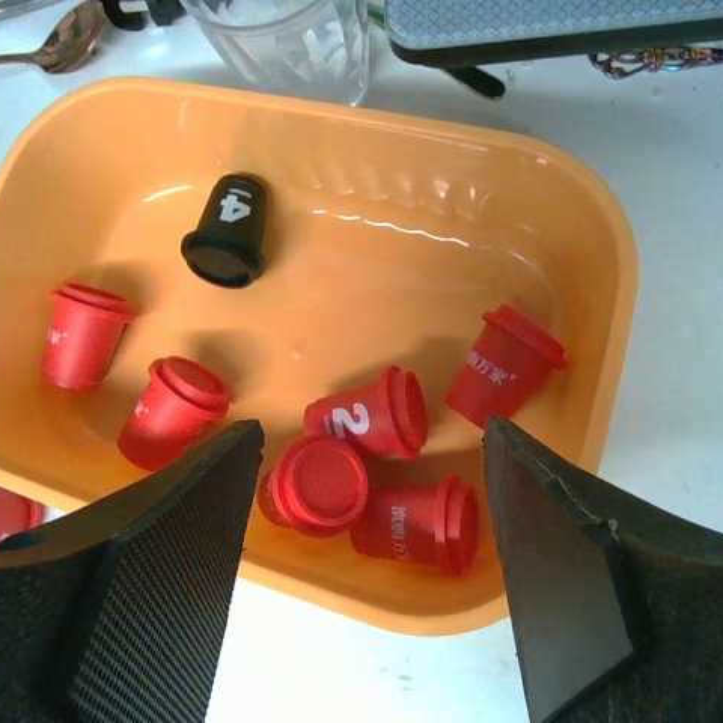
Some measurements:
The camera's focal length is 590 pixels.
Does the spoon @ (68, 48) sit on the left-hand side of the gripper in this picture?
[A] No
[B] Yes
[B]
Along the approach direction, how far must the gripper still advance to reach the spoon @ (68, 48)?
[A] 35.0 centimetres
[B] 24.9 centimetres
[C] 69.5 centimetres
[D] 49.3 centimetres
[B]
